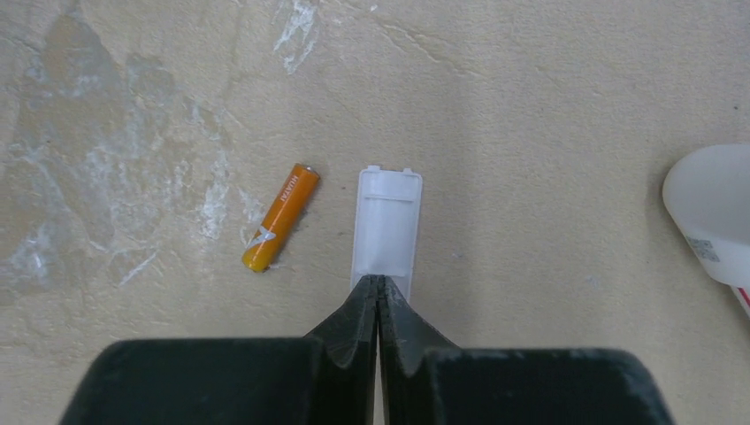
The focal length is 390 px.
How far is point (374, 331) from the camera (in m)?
0.092
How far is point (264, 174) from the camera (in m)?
0.145
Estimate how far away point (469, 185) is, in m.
0.150
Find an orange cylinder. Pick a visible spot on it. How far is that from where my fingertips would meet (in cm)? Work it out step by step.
Where the fingertips would meet: at (377, 285), depth ≈ 14.8 cm
Orange cylinder: at (266, 243), depth ≈ 14.0 cm
Forward = object depth − fingertip depth = 14.0 − 14.8 = -0.8 cm
Right of the fingertips ≈ -4.0 cm
Down from the fingertips ≈ -1.7 cm
Total distance = √(forward² + right² + down²) = √((-0.8)² + (-4.0)² + (-1.7)²) = 4.4 cm
